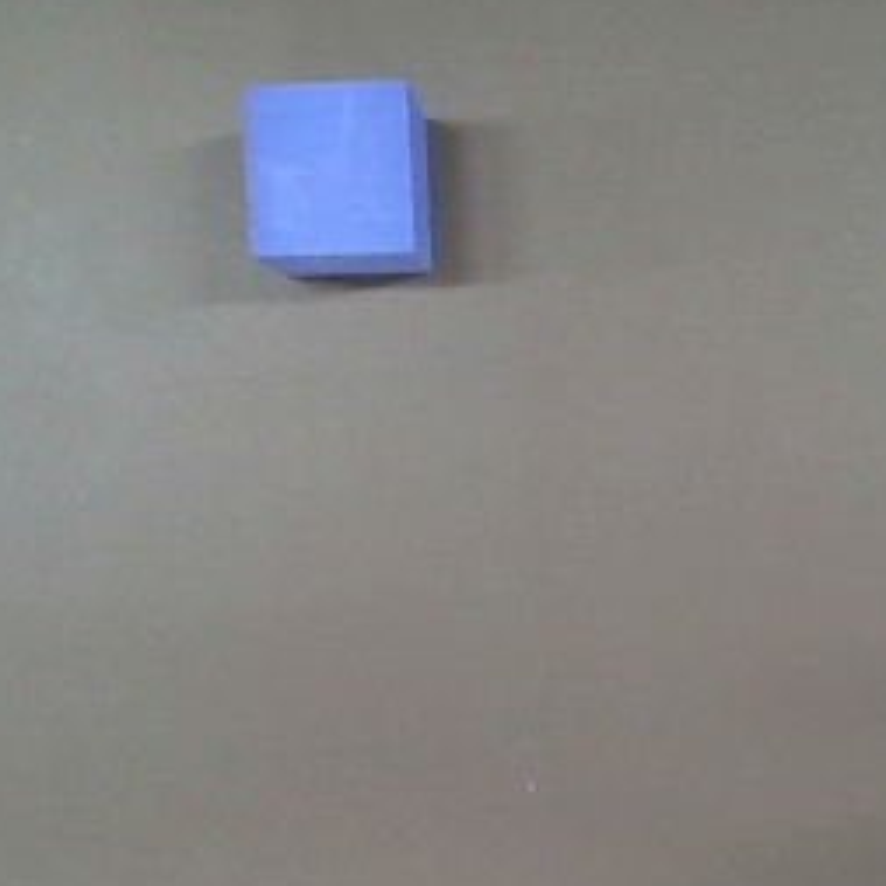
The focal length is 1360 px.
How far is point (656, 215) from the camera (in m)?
0.541
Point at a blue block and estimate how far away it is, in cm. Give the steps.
Location: (334, 148)
Opposite edges: (245, 183), (423, 175)
Span in pixels = sqrt((423 - 245)**2 + (183 - 175)**2) = 178 px
Actual span ~ 6.4 cm
Depth = focal length * actual span / span in pixels = 1360 * 6.4 / 178 = 48.9 cm
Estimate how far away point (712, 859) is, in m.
0.581
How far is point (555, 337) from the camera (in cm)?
54.9
